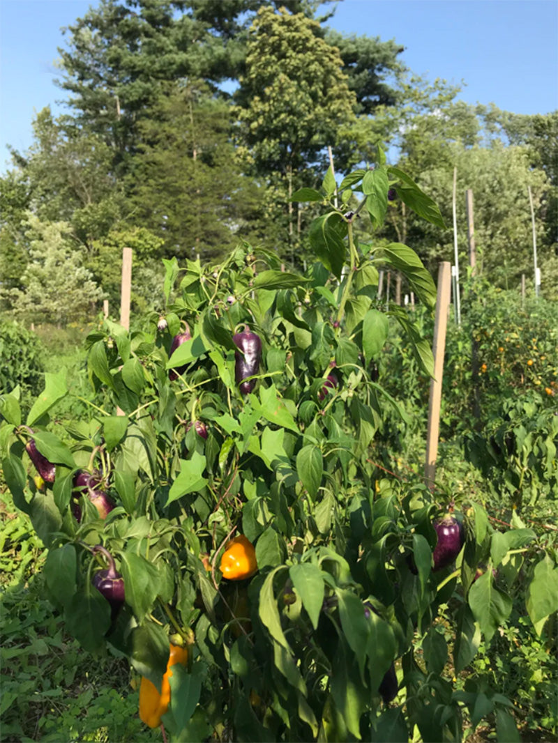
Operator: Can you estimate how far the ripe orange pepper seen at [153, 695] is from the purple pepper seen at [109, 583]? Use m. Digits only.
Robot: 0.29
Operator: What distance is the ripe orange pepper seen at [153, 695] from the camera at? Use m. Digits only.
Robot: 1.51
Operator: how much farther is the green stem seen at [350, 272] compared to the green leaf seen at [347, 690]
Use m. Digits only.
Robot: 0.37
